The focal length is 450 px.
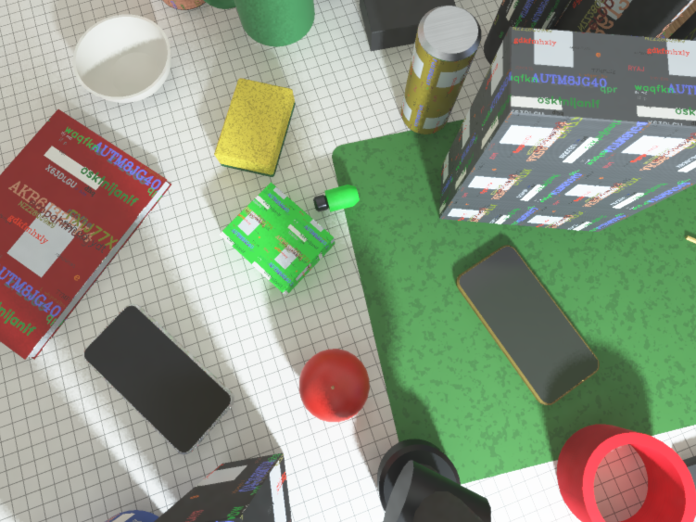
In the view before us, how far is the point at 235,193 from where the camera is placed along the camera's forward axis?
0.479 meters

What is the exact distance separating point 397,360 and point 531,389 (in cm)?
13.0

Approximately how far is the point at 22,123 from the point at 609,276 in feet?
2.129

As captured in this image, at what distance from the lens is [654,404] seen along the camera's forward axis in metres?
0.434

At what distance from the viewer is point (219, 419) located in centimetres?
42.6

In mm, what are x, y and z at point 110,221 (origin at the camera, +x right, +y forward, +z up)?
(-241, 458, 40)

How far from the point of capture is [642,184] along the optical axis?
34.3cm

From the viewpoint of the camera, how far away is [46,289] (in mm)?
444

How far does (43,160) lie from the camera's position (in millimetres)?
472

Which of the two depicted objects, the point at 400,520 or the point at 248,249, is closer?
the point at 400,520

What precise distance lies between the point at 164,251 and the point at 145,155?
0.111 m

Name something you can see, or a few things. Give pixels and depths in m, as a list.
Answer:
- sponge (255, 127): 0.464 m
- box (400, 7): 0.489 m
- bowl (122, 58): 0.508 m

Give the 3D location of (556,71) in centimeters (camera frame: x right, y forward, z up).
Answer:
(12.6, 26.9, 11.4)

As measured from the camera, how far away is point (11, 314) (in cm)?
44.0

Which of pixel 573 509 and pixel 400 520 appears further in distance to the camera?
pixel 573 509

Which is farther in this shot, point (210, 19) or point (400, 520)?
point (210, 19)

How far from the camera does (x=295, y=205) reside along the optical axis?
447 millimetres

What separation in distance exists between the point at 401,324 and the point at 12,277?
0.387 m
